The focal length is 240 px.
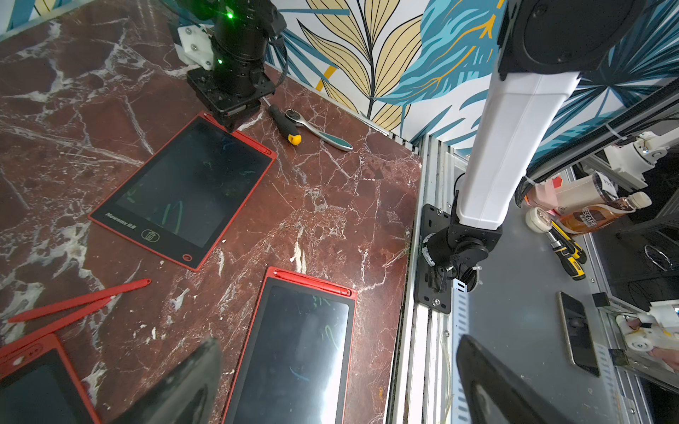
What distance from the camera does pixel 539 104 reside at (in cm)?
20.3

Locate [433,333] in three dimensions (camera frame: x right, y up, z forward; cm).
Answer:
(16.0, -19.3, 40.0)

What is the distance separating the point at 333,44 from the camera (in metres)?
0.522

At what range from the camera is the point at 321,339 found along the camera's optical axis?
332 millimetres

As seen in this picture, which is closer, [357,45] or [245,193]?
[245,193]

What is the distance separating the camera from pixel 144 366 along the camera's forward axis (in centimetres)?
25.9

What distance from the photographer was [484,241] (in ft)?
1.116

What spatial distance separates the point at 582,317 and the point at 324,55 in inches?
31.93

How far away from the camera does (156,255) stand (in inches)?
12.02

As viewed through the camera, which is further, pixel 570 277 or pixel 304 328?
pixel 570 277

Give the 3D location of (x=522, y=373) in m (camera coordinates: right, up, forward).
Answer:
(0.330, -0.274, 0.426)

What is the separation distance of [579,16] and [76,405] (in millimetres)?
506

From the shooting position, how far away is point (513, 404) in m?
0.065

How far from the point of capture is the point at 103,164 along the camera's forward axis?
12.79 inches

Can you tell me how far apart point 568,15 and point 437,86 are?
41.5 centimetres

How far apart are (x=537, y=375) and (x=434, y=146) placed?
494 millimetres
